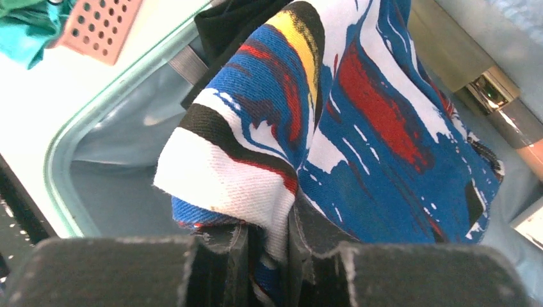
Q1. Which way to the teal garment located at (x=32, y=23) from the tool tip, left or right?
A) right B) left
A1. B) left

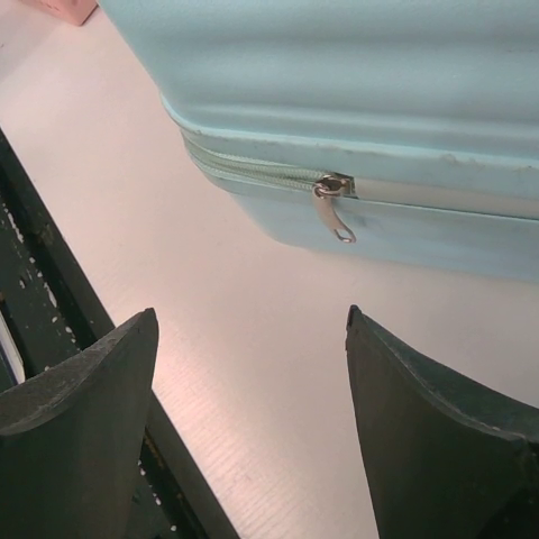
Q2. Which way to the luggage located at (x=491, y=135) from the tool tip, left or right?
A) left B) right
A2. B) right

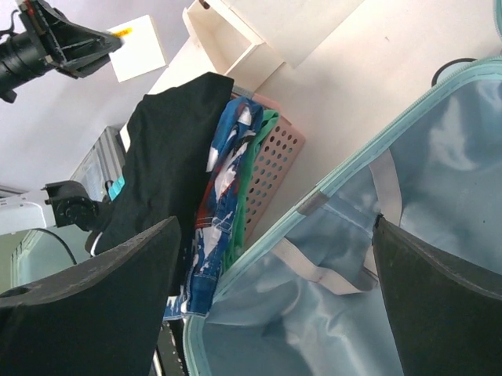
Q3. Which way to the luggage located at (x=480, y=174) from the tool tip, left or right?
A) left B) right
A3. B) right

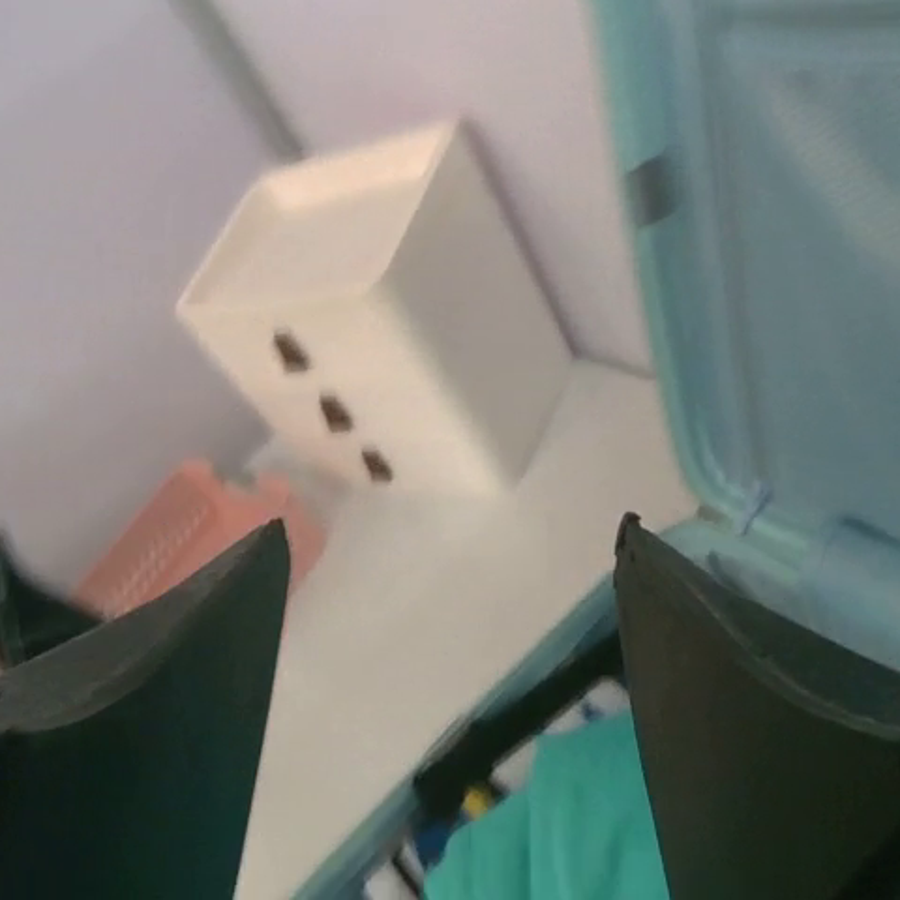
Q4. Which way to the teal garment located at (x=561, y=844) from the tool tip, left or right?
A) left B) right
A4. B) right

